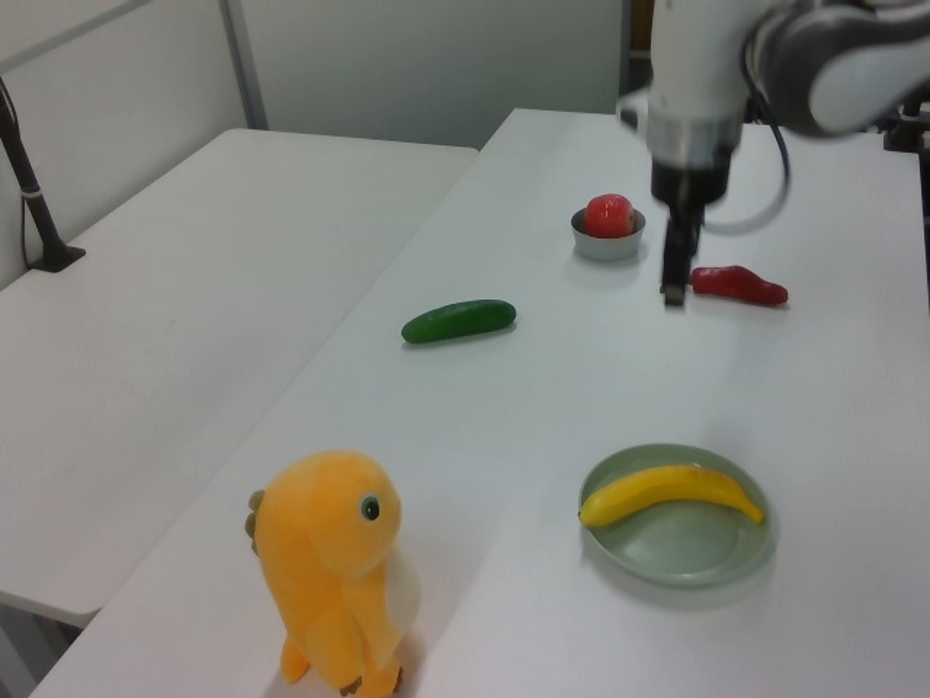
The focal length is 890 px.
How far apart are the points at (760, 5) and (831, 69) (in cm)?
11.1
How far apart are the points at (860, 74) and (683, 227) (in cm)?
23.1
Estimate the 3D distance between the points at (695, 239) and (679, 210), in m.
0.042
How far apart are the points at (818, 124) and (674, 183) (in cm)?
16.6
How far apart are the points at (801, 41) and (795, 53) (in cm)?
0.9
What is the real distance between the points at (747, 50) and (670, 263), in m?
0.207
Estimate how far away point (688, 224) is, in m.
0.871
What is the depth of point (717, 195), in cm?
85.9
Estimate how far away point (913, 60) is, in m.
0.680
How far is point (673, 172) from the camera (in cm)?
84.2
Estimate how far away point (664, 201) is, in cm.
87.0
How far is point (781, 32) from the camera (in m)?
0.717
